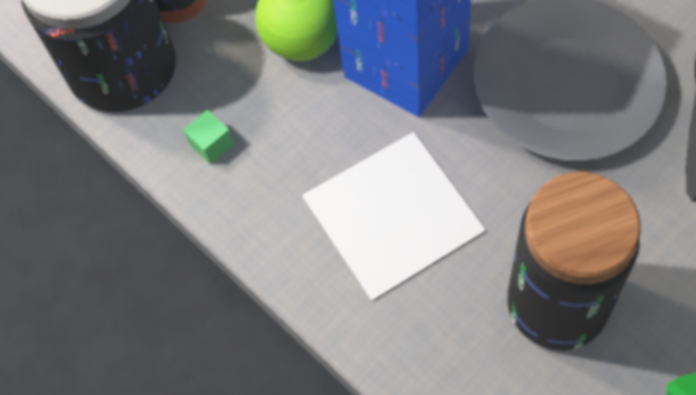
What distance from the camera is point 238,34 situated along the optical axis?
32.26 inches

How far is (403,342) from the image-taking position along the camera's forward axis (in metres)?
0.704

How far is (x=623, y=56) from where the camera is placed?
2.550 feet

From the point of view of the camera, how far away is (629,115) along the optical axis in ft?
2.468

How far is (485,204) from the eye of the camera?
743mm

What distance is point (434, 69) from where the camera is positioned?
747mm

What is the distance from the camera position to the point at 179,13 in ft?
2.682

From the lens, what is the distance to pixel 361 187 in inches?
29.63

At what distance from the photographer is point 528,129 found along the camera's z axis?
753 mm
